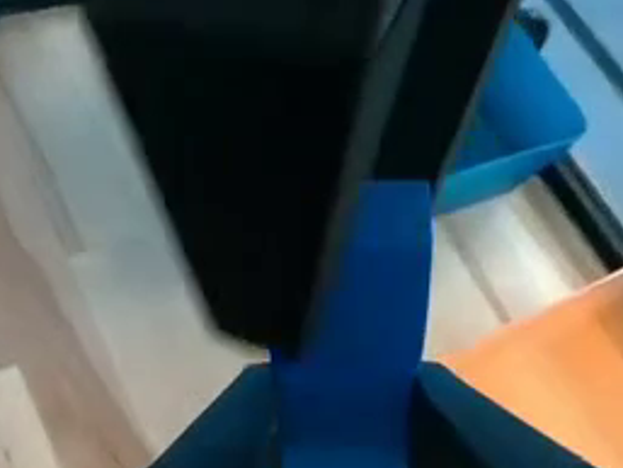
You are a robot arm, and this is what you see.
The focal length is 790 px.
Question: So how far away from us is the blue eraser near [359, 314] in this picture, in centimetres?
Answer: 9.9 cm

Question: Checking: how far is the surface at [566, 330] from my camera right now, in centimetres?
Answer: 49.4 cm

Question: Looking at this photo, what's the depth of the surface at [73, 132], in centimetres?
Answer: 46.2 cm

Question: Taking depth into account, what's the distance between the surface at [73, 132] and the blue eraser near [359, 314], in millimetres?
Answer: 398 mm

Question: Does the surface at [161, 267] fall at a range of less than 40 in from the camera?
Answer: yes

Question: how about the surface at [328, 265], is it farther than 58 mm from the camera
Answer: yes

